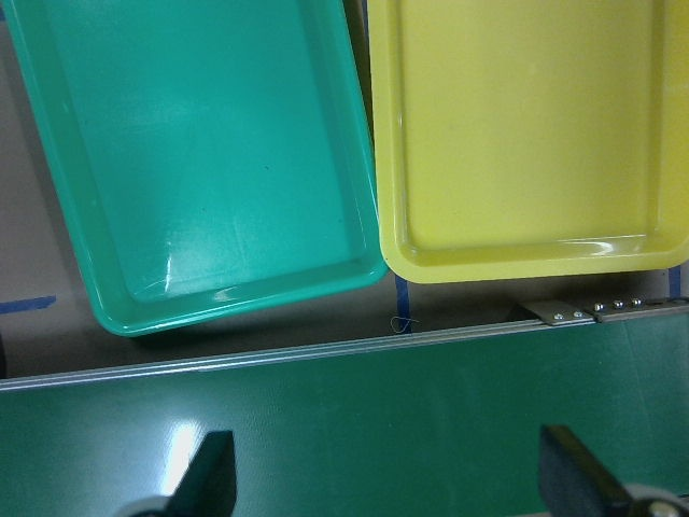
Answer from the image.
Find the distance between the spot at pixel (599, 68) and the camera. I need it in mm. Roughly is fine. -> It's roughly 401 mm from the lens.
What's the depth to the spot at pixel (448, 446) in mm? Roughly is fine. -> Roughly 381 mm.
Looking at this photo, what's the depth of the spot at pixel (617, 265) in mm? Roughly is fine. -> 399 mm from the camera.
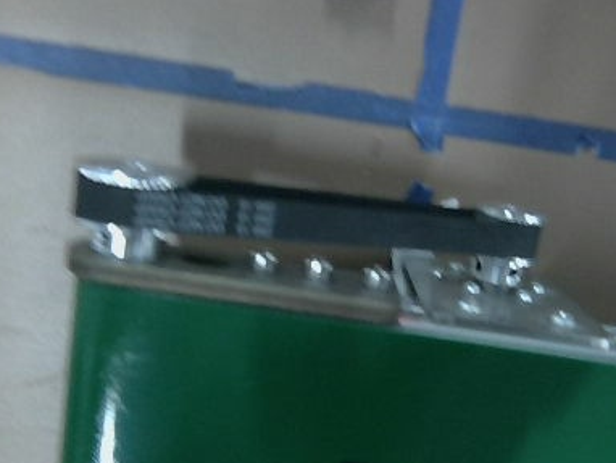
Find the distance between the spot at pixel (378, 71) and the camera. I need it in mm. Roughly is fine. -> It's roughly 238 mm from the lens.
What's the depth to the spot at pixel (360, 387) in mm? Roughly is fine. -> Roughly 181 mm.
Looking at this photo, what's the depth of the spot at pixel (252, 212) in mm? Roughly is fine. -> 182 mm from the camera.
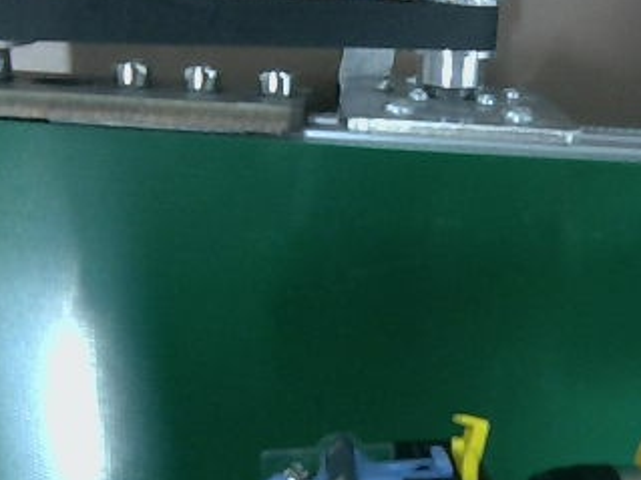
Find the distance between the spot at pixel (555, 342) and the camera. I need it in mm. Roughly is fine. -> It's roughly 190 mm from the lens.
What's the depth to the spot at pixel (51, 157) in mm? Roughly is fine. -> Roughly 186 mm.
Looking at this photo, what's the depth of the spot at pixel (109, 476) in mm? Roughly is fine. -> 204 mm from the camera.
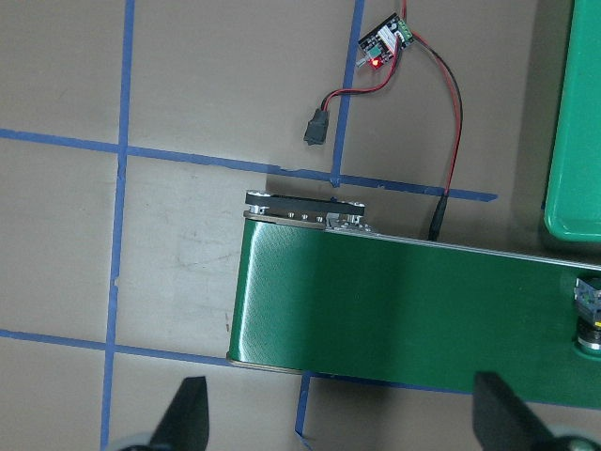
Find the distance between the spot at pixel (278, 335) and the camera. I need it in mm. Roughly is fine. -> It's roughly 442 mm from the lens.
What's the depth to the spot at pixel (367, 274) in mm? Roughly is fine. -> Roughly 433 mm.
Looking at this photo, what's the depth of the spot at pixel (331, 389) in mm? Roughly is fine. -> 536 mm from the camera.
